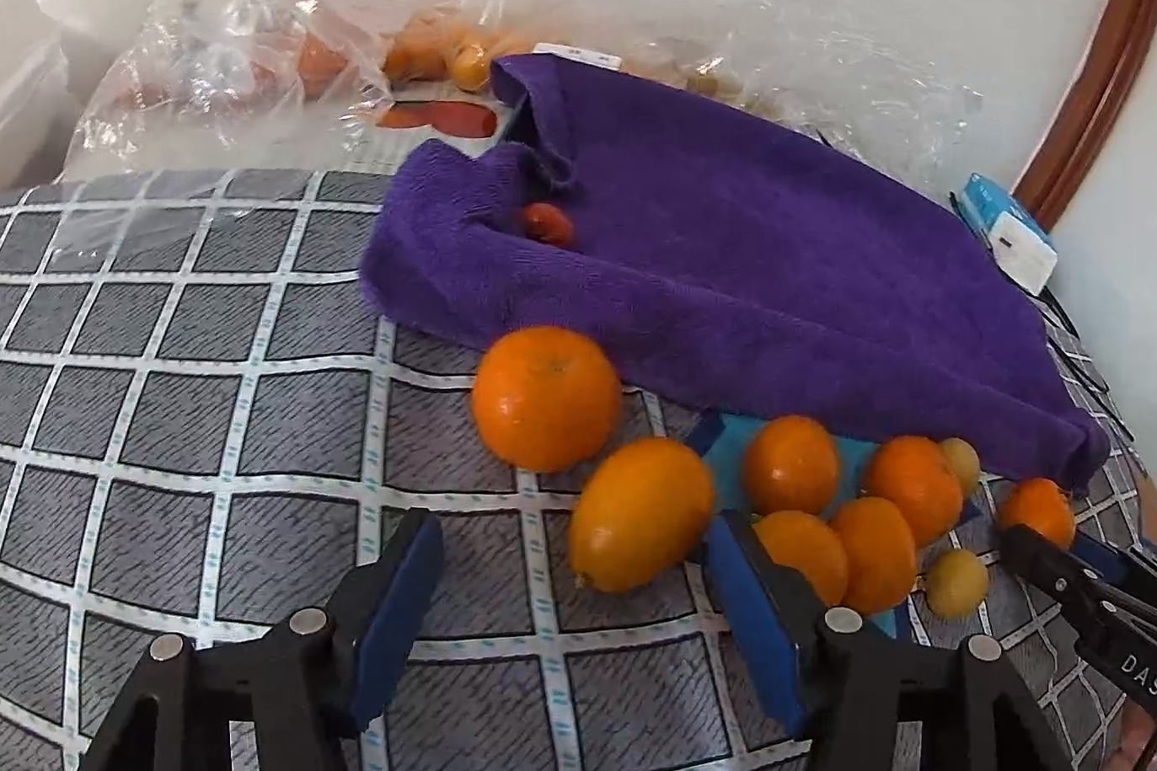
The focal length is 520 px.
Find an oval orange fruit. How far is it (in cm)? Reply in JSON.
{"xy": [641, 513], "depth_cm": 11.4}
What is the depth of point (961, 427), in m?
0.172
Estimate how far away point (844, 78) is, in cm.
32.5
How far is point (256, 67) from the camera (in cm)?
18.5
